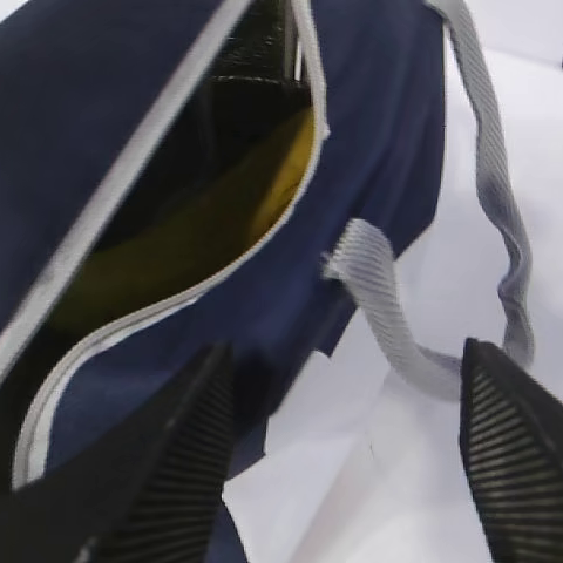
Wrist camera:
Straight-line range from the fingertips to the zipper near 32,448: 7.1 cm.
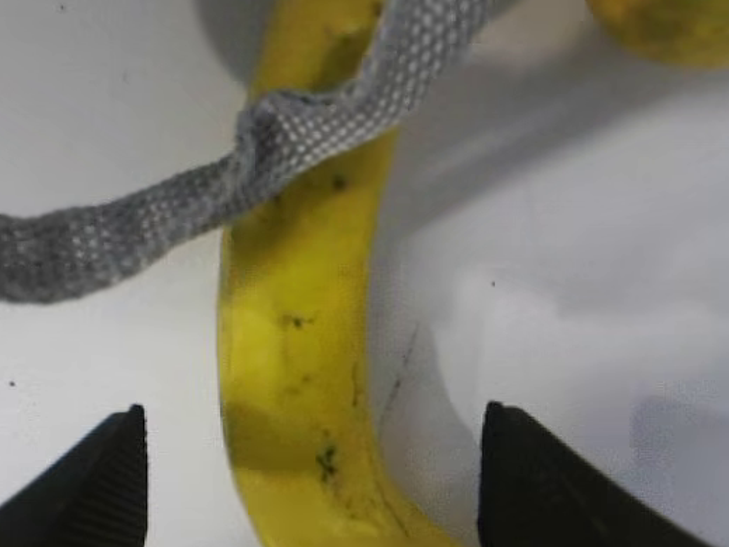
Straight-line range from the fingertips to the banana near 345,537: 3.7 cm.
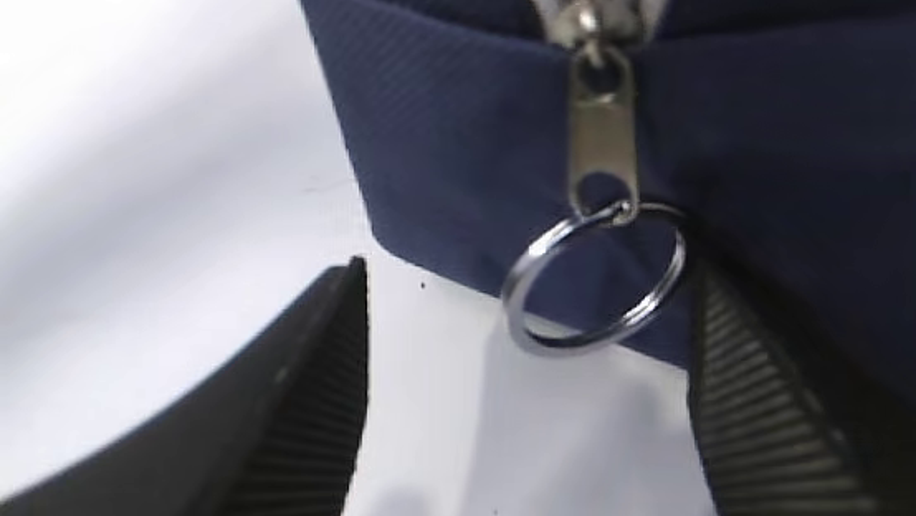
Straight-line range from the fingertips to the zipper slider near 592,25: 5.2 cm.
